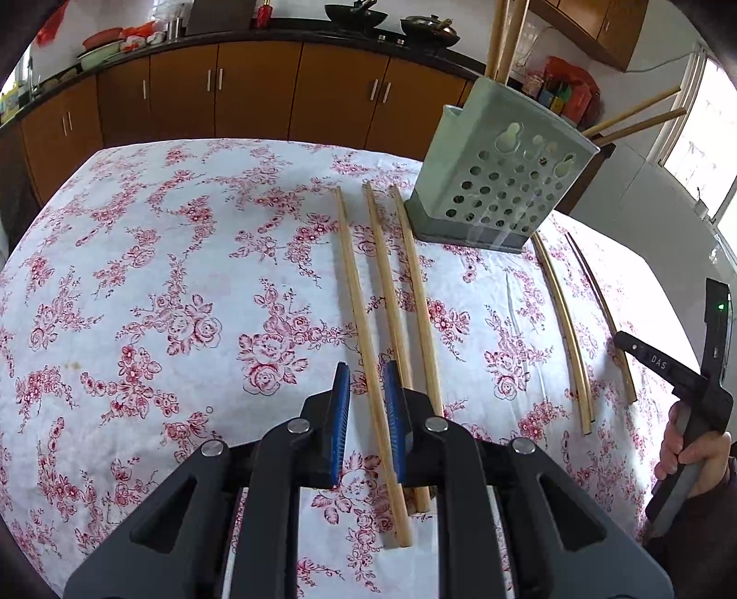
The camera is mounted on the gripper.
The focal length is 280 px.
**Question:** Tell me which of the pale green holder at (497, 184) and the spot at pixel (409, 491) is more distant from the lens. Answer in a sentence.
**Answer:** Between the pale green holder at (497, 184) and the spot at pixel (409, 491), the greater distance from the camera belongs to the pale green holder at (497, 184).

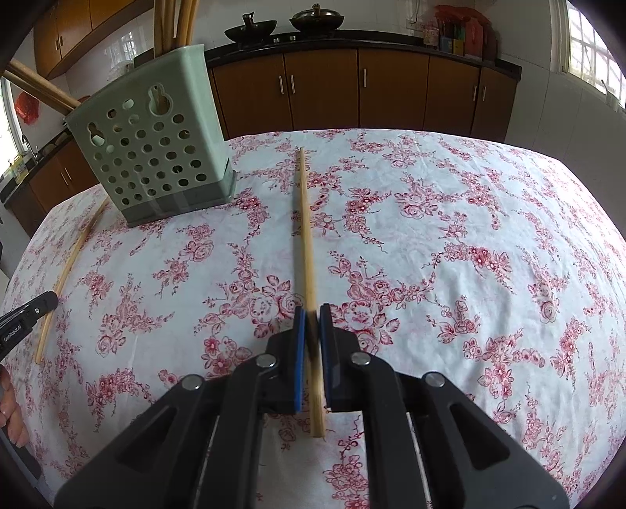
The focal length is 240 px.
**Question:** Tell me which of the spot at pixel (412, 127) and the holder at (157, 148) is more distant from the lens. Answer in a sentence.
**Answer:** Between the spot at pixel (412, 127) and the holder at (157, 148), the greater distance from the camera belongs to the spot at pixel (412, 127).

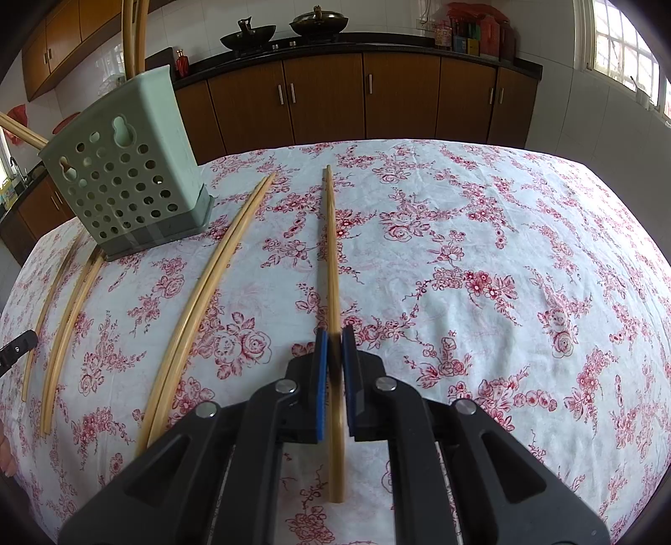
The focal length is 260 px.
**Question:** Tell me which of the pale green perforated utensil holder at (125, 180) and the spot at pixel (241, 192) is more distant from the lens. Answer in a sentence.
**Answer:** Between the pale green perforated utensil holder at (125, 180) and the spot at pixel (241, 192), the greater distance from the camera belongs to the spot at pixel (241, 192).

